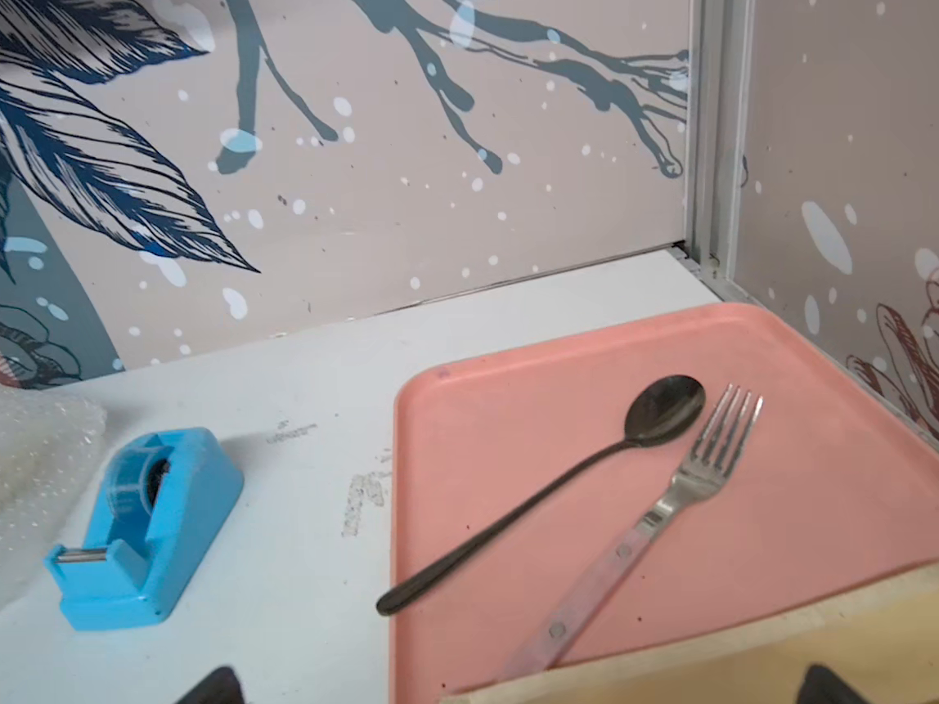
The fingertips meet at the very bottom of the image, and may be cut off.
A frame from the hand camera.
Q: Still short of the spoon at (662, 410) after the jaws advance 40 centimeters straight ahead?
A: no
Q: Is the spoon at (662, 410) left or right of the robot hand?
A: right
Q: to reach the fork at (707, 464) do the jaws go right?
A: yes
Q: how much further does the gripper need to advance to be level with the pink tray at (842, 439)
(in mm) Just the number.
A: 195
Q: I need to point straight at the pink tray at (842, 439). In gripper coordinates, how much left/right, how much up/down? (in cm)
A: right 17.5, down 7.2
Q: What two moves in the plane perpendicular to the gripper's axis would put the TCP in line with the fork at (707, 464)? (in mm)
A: right 98, down 80
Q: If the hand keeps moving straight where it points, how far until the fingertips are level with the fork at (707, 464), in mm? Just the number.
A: 182
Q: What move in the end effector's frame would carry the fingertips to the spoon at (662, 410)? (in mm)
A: right 83, down 71, forward 222
